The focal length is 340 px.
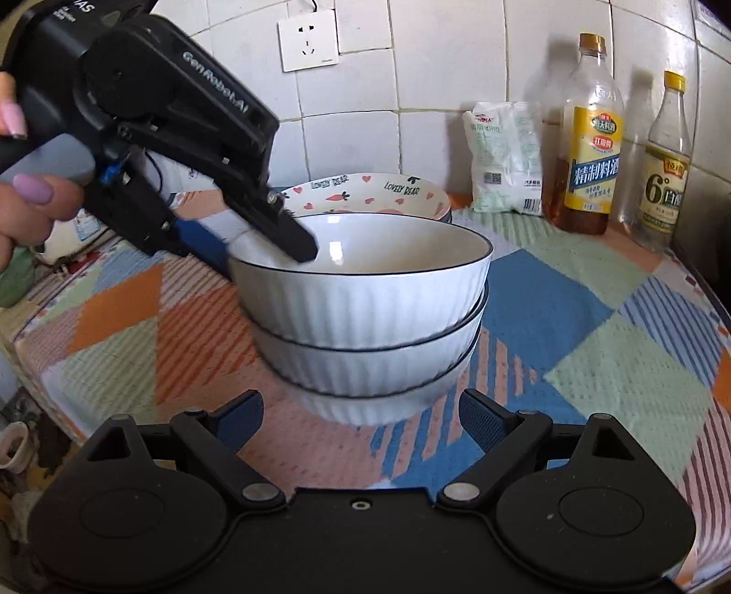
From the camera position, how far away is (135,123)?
9.4cm

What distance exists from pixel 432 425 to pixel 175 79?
0.202 meters

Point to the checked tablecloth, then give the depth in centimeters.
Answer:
(608, 329), 22.3 centimeters

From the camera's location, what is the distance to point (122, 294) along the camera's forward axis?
0.333 meters

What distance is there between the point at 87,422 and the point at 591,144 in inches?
21.90

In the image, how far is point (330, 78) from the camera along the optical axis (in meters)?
0.396

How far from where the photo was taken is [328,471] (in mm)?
166

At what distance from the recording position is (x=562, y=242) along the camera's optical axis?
0.334 m

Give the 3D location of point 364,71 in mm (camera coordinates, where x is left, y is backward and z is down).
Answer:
(-6, -377, -337)

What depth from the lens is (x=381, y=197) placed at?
1.276ft

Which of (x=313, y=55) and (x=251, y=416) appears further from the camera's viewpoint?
(x=313, y=55)

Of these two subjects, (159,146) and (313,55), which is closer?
(159,146)

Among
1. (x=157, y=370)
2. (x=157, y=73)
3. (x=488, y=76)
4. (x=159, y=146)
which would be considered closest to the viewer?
(x=157, y=73)

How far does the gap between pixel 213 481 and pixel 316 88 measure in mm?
508

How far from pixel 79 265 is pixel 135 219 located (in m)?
0.481

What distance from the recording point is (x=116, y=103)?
0.272 ft

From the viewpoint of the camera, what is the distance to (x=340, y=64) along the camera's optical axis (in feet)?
1.240

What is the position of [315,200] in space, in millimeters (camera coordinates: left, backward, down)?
(54, -390, -141)
